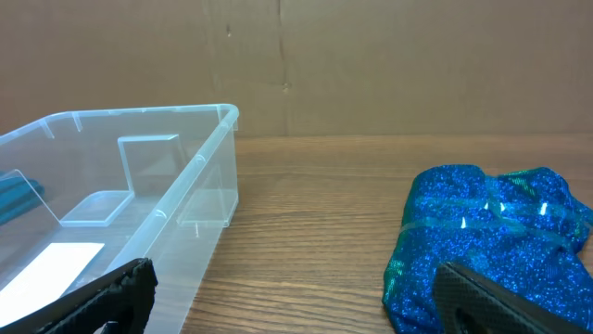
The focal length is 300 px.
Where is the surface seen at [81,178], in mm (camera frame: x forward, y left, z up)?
(452, 322, -19)

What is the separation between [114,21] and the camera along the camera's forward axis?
1.913 feet

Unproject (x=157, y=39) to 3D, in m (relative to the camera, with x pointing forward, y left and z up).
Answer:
(0.589, 0.270, 0.249)

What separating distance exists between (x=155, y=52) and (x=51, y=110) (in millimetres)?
314

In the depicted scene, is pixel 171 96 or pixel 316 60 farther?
pixel 171 96

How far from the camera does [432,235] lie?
0.286 metres

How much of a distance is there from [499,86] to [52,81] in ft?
3.027

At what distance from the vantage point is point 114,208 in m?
0.440

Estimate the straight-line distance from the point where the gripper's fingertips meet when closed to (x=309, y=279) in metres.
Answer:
0.231

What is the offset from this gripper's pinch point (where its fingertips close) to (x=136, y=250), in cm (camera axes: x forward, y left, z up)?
(7.5, 8.9, -1.4)

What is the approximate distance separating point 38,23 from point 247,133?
18.57 inches

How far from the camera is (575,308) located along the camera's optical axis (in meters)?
0.218

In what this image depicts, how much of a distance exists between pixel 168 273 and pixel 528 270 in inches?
11.43

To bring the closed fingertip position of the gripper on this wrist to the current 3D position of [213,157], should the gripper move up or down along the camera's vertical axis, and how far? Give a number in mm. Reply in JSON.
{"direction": "up", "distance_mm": 43}

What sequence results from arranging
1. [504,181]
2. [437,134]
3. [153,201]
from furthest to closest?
[437,134] > [153,201] > [504,181]

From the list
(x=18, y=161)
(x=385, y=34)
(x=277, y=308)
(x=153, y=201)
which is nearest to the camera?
(x=277, y=308)

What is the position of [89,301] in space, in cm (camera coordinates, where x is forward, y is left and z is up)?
(6.6, 4.6, -3.0)

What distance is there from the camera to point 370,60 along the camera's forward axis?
56.3cm

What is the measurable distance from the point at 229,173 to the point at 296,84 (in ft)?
0.950

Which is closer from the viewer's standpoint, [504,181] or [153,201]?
[504,181]

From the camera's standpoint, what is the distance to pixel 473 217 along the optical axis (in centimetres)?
29.9

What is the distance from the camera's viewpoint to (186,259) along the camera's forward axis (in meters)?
0.269

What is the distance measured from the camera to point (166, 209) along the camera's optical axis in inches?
8.05

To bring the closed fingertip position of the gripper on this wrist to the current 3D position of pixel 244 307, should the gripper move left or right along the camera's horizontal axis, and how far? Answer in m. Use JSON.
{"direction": "left", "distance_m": 0.047}

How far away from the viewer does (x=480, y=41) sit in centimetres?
52.6

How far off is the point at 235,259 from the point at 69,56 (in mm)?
600

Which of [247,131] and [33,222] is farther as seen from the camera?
[247,131]
